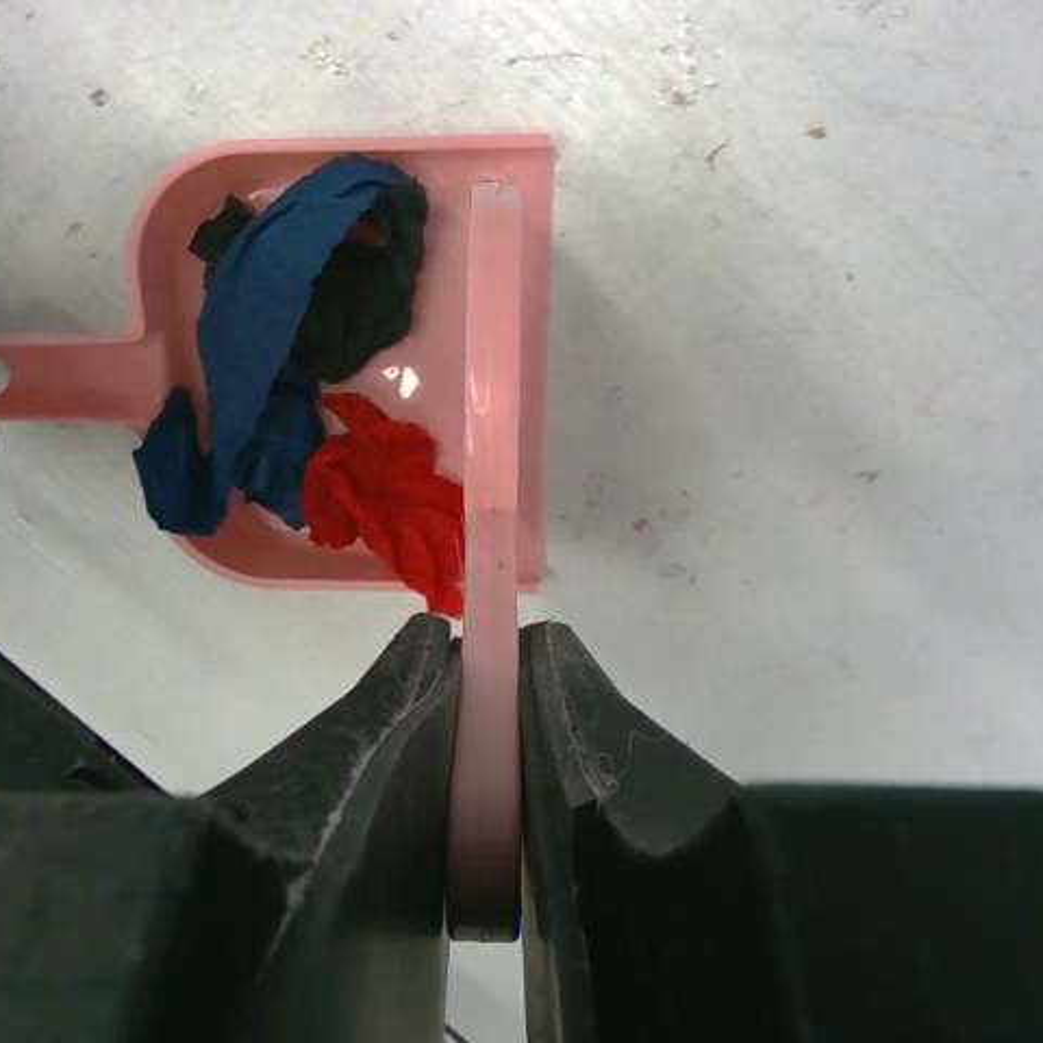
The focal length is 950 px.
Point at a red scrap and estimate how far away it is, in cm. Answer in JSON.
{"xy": [381, 500], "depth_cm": 30.9}
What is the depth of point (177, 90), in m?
0.291
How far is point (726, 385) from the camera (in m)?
0.300
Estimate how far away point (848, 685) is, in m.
0.329
